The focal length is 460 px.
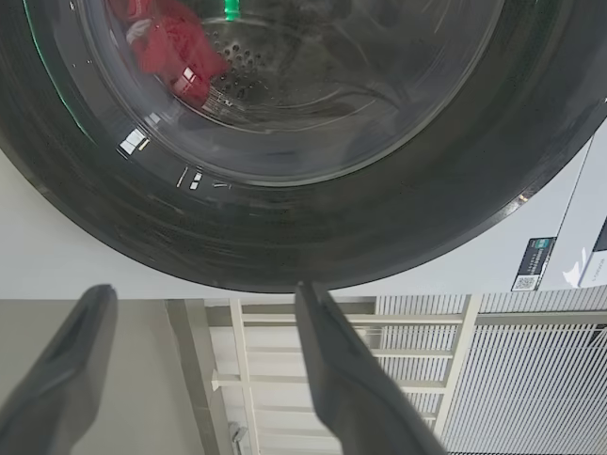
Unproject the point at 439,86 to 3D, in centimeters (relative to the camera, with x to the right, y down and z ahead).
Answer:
(9.6, -10.2, 36.8)

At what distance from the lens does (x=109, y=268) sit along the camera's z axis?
46.1cm

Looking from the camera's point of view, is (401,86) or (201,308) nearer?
(401,86)

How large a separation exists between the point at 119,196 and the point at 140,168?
0.094 ft

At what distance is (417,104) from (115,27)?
25.1 cm

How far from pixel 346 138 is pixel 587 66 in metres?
0.158

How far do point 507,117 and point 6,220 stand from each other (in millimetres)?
443

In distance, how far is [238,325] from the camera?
1649 mm

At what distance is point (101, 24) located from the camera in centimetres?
35.8

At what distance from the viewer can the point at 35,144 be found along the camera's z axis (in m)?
0.328

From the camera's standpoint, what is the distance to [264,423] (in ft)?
6.209

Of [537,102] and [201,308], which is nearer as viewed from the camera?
[537,102]

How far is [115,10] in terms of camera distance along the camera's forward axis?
14.50 inches

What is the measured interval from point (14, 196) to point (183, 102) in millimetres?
189

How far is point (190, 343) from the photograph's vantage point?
159.1 centimetres

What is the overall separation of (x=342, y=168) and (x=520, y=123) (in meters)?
0.121

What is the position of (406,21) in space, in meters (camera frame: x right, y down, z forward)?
(0.076, -0.158, 0.385)

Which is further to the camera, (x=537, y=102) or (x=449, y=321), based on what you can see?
(x=449, y=321)

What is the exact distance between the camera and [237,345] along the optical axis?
5.560ft

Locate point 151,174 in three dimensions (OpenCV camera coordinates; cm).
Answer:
(-12.6, -4.4, 37.2)

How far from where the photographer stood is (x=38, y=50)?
31.6cm
